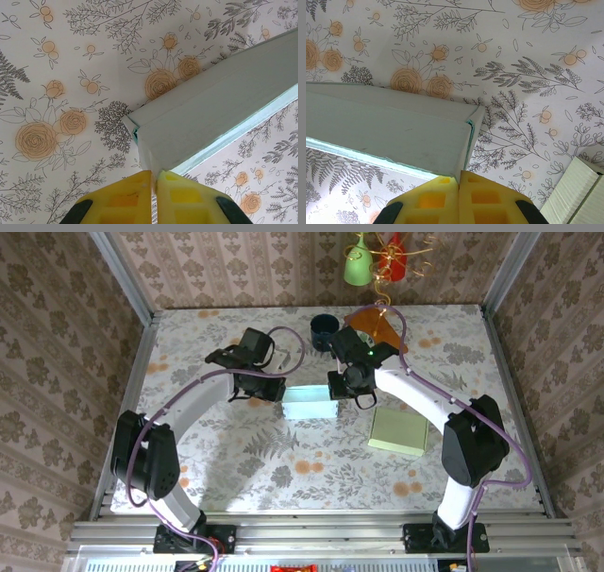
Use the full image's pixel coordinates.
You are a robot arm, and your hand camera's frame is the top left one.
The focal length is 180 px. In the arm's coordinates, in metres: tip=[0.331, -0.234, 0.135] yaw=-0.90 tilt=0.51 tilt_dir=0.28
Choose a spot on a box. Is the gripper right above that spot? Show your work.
Box: at (219, 98)
Going straight down, the gripper lands at: (131, 143)
Gap right in the image: about 0.044 m
Gap up in the image: about 0.042 m
Image right, in the arm's axes = (cos(yaw), sin(yaw)) = (cos(-0.90), sin(-0.90)) = (0.622, -0.783)
Image up, in the arm's axes = (-sin(yaw), cos(yaw)) = (0.783, 0.622)
Move = gap right * image right + gap up * image up = 0.044 * (0.622, -0.783) + 0.042 * (0.783, 0.622) = (0.060, -0.008) m
New position = tip + move = (0.331, -0.234) + (0.060, -0.008) = (0.391, -0.242) m
Distance to move = sqrt(0.060^2 + (-0.008)^2) = 0.061 m
Lined up (within 0.02 m)? 0.061 >= 0.02, so no
